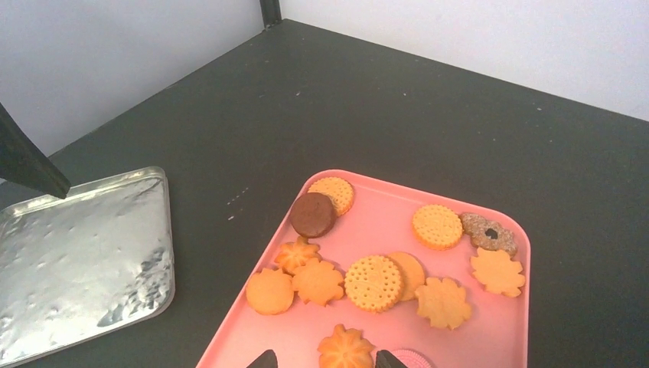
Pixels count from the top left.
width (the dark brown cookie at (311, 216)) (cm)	4.3
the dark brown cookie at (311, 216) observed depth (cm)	31.3
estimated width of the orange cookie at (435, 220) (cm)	4.5
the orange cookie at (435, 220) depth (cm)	31.6
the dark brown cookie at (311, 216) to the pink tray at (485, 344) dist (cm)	17.4
